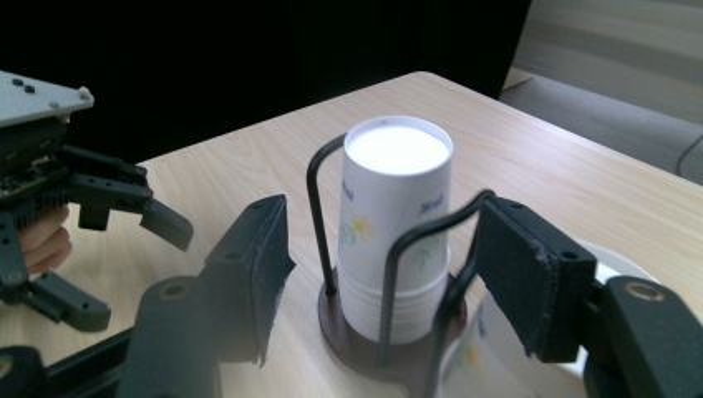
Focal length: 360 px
Input: depth from camera for point (62,101)
Report lengths in centimetres. Just the number.
Output: 20.7
Input: depth from camera for point (42,223)
Report lengths in centimetres. Just the number.
Output: 23.5
Input: depth from camera for point (45,344)
Report lengths in centimetres. Just the number.
Output: 26.2
Input: depth from camera for point (531,60)
Report lengths in centimetres. Just the number.
Output: 144.6
